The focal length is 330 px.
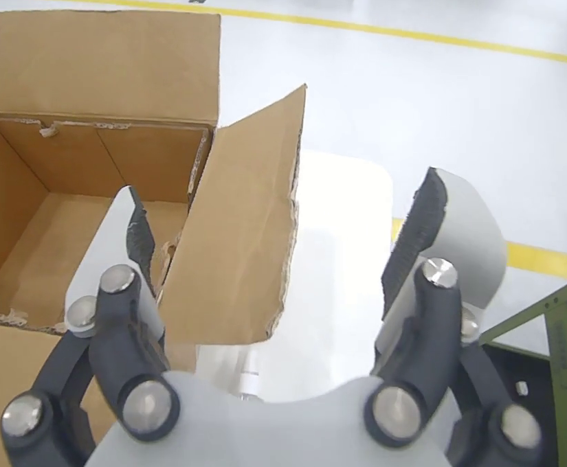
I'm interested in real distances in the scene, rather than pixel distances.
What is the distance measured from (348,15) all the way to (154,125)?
2.111 meters

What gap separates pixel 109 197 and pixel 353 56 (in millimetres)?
1667

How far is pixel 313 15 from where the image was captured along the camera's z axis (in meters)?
1.955

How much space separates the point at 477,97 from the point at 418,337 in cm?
187.9

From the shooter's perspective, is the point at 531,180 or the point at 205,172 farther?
the point at 531,180

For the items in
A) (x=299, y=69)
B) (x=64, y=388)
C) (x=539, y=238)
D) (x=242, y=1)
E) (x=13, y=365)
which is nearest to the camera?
(x=64, y=388)

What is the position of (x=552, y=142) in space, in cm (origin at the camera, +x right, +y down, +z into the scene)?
(120.3, -39.5, 139.3)

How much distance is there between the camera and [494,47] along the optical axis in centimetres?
178.1

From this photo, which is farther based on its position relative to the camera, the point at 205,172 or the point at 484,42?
the point at 484,42

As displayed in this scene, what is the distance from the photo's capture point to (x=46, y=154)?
0.425m

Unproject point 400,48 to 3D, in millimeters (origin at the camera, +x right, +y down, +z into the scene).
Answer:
(667, -1056, 1762)

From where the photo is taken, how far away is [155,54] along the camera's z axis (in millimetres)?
337

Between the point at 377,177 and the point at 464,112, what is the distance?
1.290 meters

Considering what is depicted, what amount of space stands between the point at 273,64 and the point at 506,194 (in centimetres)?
127.6

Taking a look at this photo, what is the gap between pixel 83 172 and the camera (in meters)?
0.454

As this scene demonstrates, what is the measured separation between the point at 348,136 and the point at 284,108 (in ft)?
3.914

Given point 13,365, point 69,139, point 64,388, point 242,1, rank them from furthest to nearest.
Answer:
point 242,1
point 69,139
point 13,365
point 64,388

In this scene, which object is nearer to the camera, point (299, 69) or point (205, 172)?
point (205, 172)

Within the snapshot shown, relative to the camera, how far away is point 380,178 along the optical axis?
52.5 centimetres

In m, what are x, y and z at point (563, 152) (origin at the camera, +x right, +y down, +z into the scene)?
(1.229, -0.342, 1.365)

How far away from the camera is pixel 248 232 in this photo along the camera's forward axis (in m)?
0.259

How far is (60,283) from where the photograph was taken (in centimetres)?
43.8

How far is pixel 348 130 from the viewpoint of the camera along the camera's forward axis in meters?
1.439
